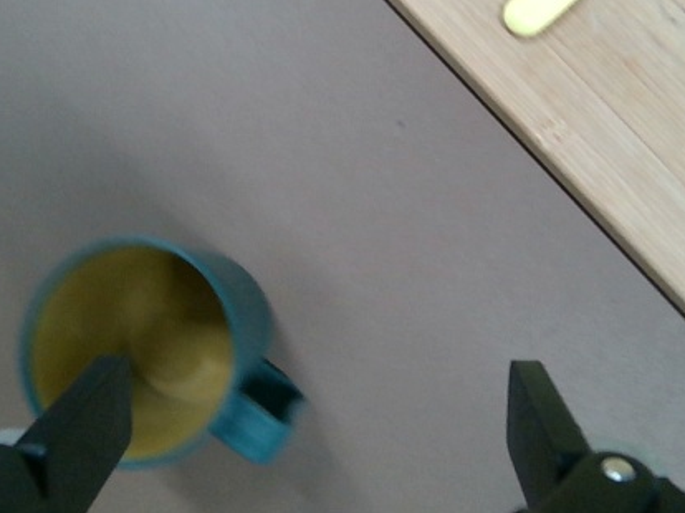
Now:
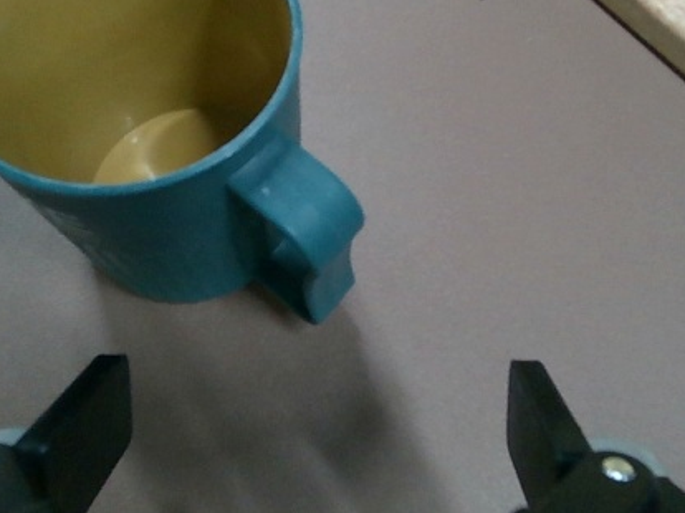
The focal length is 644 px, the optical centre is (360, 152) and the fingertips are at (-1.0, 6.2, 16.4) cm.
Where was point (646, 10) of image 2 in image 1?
[529, 138]
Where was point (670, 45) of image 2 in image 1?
[548, 165]
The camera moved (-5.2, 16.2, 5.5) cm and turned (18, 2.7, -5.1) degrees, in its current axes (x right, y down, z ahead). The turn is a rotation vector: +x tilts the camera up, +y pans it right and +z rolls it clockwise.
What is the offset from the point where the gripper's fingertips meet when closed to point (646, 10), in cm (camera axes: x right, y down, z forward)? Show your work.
Match in image 1: (529, 138)
Lens distortion: small
Corrected for the turn = (529, 138) rotated by (-18, -2.7, 5.1) degrees = (495, 359)
Parallax in y = 359 − 10 = 349 px
Pixels from centre = 359 − 152 = 207 px
Depth = (focal length × move down − pixels from centre × move ahead) ÷ parallax = (644 × 16.2 − 207 × 5.5) ÷ 349 = (10432.8 − 1138.5) ÷ 349 = 9294.3 ÷ 349 = 26.6 cm
Right of the camera = (x − centre x) × depth ÷ focal length = (646 − 360) × 26.6 ÷ 644 = 11.8 cm
Down from the camera = (y − centre y) × depth ÷ focal length = (10 − 152) × 26.6 ÷ 644 = -5.9 cm
Offset = (right, down, depth) − fingertips = (11.8, -5.9, 26.6) − (-1.0, 6.2, 16.4) = (12.8, -12.1, 10.2) cm
Would the fingertips close on that exact spot? no
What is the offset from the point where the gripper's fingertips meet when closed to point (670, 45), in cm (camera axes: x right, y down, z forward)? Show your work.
Match in image 1: (548, 165)
Lens distortion: small
Corrected for the turn = (548, 165) rotated by (-18, -2.7, 5.1) degrees = (515, 391)
Parallax in y = 391 − 45 = 346 px
Pixels from centre = 391 − 152 = 239 px
Depth = (focal length × move down − pixels from centre × move ahead) ÷ parallax = (644 × 16.2 − 239 × 5.5) ÷ 346 = (10432.8 − 1314.5) ÷ 346 = 9118.3 ÷ 346 = 26.4 cm
Right of the camera = (x − centre x) × depth ÷ focal length = (670 − 360) × 26.4 ÷ 644 = 12.7 cm
Down from the camera = (y − centre y) × depth ÷ focal length = (45 − 152) × 26.4 ÷ 644 = -4.4 cm
Offset = (right, down, depth) − fingertips = (12.7, -4.4, 26.4) − (-1.0, 6.2, 16.4) = (13.7, -10.6, 10.0) cm
Would the fingertips close on that exact spot? no
